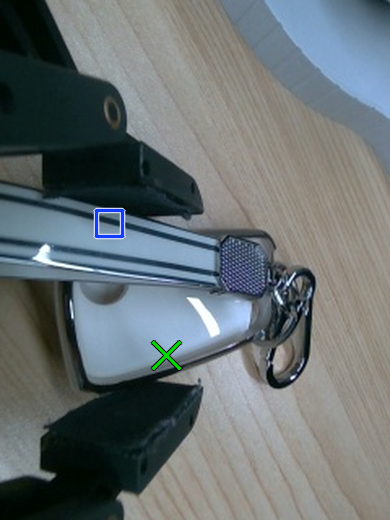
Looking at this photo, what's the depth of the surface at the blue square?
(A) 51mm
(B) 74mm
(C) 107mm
(B) 74mm

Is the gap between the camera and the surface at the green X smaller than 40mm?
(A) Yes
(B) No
(B) No

